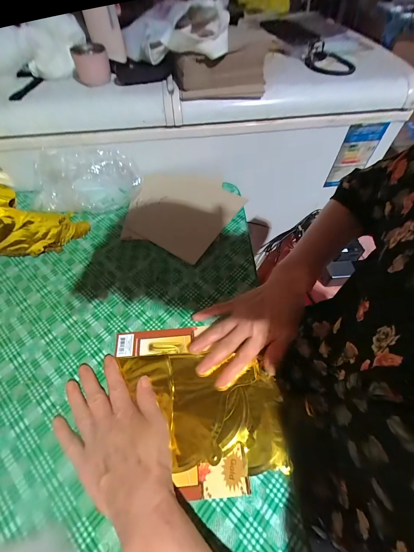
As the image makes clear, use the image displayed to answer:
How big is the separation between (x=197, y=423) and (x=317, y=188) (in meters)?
0.653

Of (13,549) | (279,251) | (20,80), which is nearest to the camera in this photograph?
(13,549)

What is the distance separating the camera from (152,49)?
17.80 inches

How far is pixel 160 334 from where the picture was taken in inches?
14.05

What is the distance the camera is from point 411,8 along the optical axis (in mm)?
1691

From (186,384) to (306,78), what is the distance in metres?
0.633

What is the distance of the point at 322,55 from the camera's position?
545mm

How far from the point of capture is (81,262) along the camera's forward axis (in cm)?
43.0

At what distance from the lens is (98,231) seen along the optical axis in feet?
1.554

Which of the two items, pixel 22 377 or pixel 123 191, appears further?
pixel 123 191

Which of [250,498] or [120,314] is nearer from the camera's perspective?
[250,498]

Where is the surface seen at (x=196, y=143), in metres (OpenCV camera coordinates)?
(-0.024, -0.294, 0.528)

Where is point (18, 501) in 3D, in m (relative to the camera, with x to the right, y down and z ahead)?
(-0.201, 0.241, 0.254)

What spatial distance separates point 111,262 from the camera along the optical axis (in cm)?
43.1

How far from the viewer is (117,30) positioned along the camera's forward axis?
50.3 cm

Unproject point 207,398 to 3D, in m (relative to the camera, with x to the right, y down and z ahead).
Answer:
(0.000, 0.158, 0.306)

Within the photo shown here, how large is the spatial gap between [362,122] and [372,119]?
0.021 metres

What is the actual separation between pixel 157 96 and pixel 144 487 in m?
0.595

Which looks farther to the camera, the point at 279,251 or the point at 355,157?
the point at 279,251

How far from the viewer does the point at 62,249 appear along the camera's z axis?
44.5 centimetres

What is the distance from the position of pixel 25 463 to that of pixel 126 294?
0.763ft

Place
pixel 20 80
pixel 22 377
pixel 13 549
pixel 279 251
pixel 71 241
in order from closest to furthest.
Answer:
1. pixel 13 549
2. pixel 22 377
3. pixel 71 241
4. pixel 20 80
5. pixel 279 251

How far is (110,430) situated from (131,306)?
17.1 centimetres
